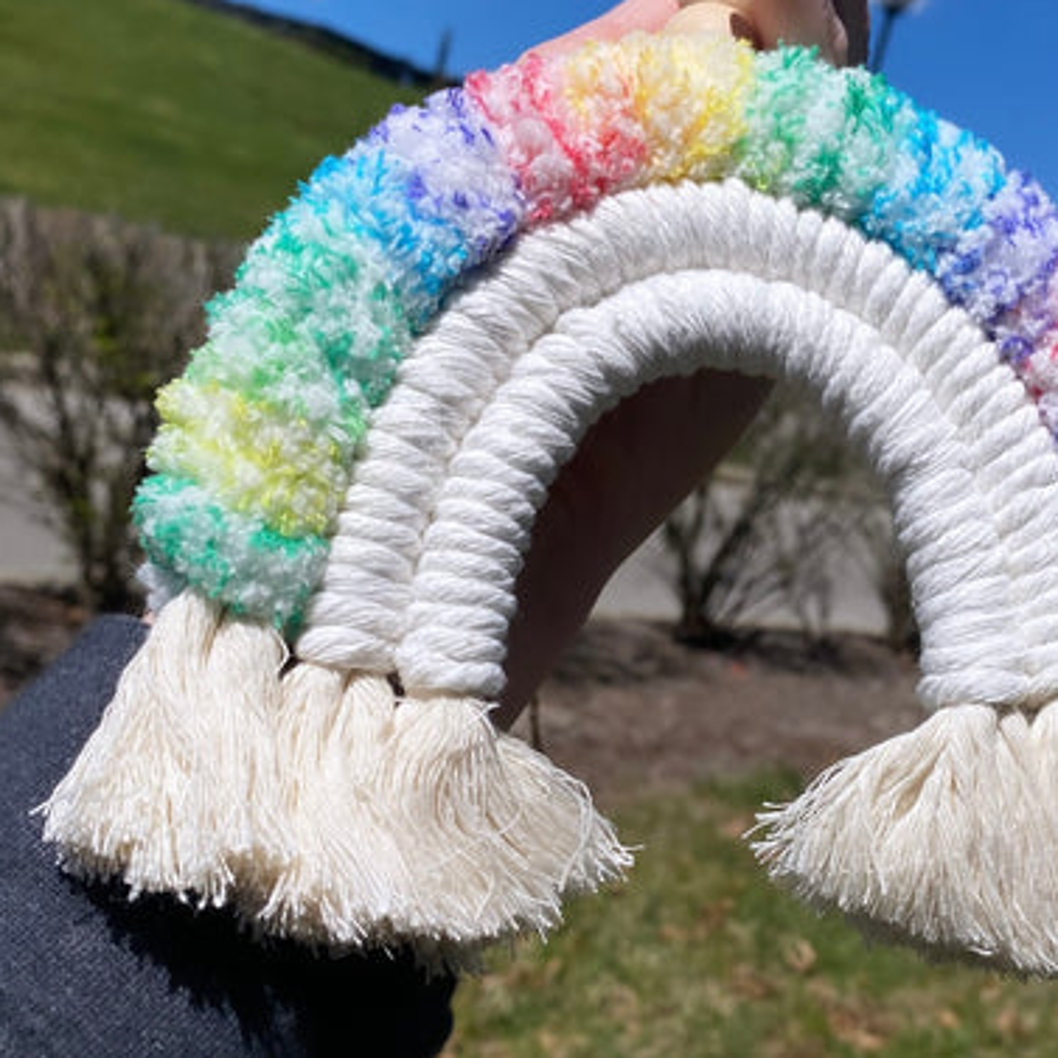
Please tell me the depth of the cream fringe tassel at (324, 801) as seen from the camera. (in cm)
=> I'd estimate 36.9 centimetres.
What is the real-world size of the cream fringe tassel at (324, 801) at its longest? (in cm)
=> Best guess, 9.4 centimetres.
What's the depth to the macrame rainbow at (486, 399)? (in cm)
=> Estimated at 40.0 centimetres.
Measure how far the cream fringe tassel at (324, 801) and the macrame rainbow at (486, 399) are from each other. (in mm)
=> Best guess: 80 millimetres.
